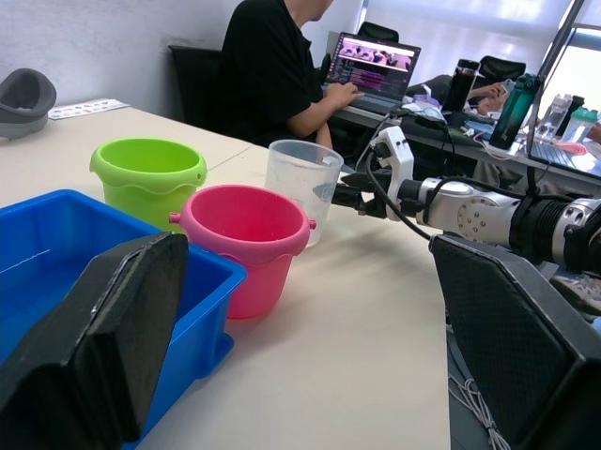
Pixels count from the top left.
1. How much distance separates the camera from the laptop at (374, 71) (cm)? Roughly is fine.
142
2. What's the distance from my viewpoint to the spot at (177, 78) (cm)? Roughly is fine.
100
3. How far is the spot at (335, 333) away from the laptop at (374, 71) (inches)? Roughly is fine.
51
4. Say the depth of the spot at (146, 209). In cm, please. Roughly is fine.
37
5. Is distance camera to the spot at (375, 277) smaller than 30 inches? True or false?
true
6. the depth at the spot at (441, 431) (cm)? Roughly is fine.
29
